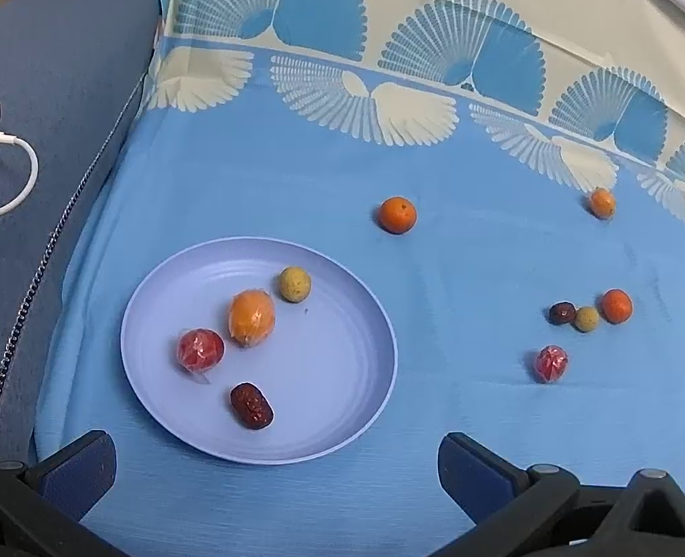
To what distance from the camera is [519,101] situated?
0.749 metres

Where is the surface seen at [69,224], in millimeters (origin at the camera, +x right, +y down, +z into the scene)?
(-230, -50, 376)

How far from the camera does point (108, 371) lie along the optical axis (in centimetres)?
31.7

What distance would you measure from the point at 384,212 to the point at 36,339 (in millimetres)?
353

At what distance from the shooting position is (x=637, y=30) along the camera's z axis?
2.200 feet

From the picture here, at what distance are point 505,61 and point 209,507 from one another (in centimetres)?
73.7

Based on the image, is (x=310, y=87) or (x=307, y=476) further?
(x=310, y=87)

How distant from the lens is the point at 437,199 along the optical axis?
0.571 meters

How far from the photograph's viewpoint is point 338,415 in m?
0.348

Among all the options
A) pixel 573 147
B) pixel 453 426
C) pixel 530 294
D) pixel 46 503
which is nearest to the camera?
pixel 46 503

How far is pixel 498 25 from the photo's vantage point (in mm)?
673

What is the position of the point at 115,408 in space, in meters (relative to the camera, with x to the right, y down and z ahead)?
(-0.152, 0.087, 0.301)

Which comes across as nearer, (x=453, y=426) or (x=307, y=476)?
(x=307, y=476)

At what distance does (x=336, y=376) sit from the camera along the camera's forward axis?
37.2cm

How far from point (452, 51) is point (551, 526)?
0.743 m

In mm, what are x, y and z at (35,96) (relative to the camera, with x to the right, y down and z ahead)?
(-236, -150, 319)

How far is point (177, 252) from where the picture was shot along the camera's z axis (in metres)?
0.421

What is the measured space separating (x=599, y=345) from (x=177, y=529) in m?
0.435

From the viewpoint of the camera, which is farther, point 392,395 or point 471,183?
point 471,183

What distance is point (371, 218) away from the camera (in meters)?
0.522

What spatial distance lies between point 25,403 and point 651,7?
1005 millimetres

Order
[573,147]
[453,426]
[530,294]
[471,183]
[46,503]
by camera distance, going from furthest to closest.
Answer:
[573,147], [471,183], [530,294], [453,426], [46,503]

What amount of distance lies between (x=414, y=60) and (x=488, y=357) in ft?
1.583
